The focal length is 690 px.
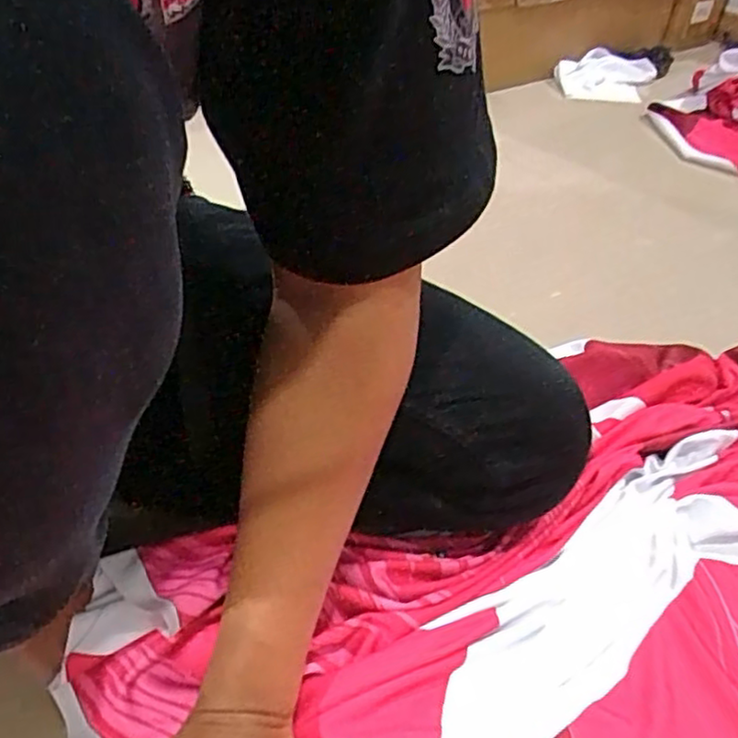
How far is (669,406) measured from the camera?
60.1cm

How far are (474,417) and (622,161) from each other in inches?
42.01

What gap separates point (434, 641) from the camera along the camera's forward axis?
45.4 centimetres

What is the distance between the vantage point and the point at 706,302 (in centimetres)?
118.7

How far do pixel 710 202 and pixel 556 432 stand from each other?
3.196ft

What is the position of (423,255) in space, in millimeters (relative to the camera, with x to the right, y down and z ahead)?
(28, -57, 347)

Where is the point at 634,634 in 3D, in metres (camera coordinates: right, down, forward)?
(0.182, 0.182, 0.471)

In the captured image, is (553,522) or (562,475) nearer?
(562,475)

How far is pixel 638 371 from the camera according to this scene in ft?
2.101

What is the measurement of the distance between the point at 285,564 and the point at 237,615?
42 millimetres

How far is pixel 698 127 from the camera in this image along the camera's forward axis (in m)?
1.078

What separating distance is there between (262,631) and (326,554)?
5.3cm

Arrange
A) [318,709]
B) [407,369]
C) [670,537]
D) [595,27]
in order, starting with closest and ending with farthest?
[407,369], [318,709], [670,537], [595,27]

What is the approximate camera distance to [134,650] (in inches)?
16.45

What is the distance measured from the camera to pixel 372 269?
346mm

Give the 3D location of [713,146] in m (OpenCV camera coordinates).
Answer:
(0.526, -0.339, 1.049)

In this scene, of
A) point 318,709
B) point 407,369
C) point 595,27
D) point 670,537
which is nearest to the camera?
point 407,369

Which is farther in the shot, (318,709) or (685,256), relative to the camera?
(685,256)

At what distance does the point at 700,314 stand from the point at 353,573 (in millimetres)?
951

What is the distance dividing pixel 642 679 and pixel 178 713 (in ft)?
0.979

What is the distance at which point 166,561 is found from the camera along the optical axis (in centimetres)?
43.5

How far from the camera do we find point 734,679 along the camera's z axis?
0.463 meters

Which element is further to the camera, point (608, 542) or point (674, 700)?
point (608, 542)
